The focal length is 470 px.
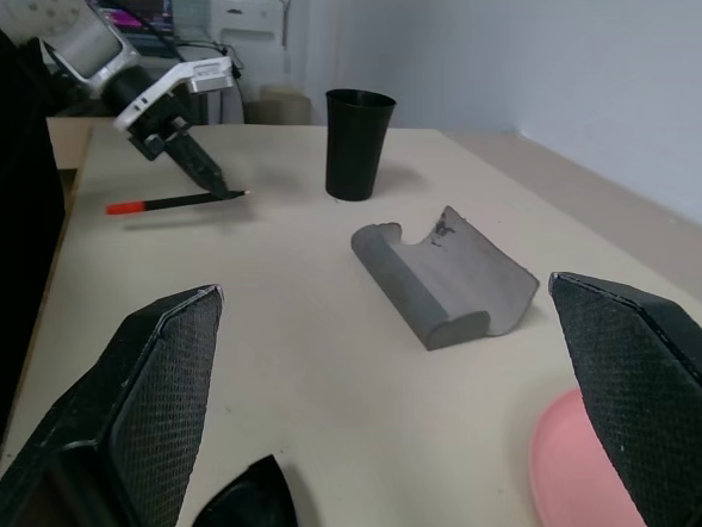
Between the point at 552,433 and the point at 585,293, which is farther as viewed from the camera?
the point at 552,433

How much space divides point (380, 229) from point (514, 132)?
1.934ft

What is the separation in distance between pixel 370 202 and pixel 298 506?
0.386 meters

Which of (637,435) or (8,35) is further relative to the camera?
(8,35)

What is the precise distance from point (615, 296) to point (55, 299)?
1.257 feet

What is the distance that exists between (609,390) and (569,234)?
533mm

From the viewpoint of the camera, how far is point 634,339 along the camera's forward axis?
0.244 ft

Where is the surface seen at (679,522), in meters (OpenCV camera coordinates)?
(0.045, 0.036, 0.064)

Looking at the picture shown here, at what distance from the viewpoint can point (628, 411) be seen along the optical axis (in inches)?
2.96

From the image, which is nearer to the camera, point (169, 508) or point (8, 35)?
point (169, 508)

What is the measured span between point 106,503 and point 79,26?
462 millimetres

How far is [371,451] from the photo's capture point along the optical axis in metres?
0.272

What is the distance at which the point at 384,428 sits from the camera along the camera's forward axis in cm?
28.7

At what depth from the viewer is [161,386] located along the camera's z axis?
0.069 meters

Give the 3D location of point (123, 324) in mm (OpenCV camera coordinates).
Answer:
(-36, 10, 73)

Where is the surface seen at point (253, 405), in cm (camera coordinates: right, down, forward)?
(-6.1, 8.8, 28.8)

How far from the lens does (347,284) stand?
41.5cm

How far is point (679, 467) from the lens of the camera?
0.065 metres

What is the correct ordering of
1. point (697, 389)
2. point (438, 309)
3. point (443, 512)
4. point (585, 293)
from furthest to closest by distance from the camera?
1. point (438, 309)
2. point (443, 512)
3. point (585, 293)
4. point (697, 389)

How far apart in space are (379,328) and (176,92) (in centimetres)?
29.9

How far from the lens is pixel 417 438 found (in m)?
0.284

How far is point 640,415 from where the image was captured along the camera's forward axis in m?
0.073

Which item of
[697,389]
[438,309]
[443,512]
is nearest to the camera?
[697,389]
